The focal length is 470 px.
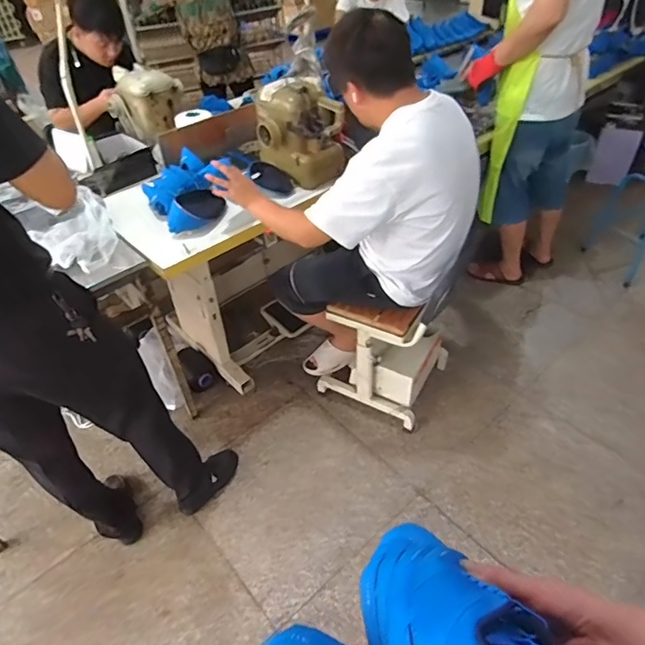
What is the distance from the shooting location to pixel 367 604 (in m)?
0.460

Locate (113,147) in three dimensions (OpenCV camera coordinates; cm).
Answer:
(-81.1, -67.5, 180.6)

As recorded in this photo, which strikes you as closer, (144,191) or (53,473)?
(53,473)

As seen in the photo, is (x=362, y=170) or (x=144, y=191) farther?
(x=144, y=191)

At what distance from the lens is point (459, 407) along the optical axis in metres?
1.798

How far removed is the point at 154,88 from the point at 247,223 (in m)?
0.903

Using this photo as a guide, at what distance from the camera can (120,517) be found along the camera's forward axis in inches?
54.01

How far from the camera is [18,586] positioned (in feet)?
4.469

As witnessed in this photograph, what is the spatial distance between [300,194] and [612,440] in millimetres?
1378

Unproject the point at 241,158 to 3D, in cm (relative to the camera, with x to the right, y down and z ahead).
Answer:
(-31.5, -63.7, 182.4)

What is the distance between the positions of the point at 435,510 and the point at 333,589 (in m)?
0.400

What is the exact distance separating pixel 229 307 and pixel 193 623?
1.198 m

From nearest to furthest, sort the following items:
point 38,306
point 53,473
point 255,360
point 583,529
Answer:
point 38,306, point 53,473, point 583,529, point 255,360

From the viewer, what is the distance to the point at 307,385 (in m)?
1.931

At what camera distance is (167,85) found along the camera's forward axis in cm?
188.4

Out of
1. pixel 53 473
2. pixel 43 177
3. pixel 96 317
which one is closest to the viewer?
pixel 43 177

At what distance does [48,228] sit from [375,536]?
135.5cm

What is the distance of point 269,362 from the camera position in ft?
6.862

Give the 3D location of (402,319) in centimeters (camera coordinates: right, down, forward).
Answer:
(25.1, -0.9, 147.2)

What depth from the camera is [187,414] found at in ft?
5.859

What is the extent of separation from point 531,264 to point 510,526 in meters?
1.446

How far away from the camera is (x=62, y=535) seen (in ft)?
4.843
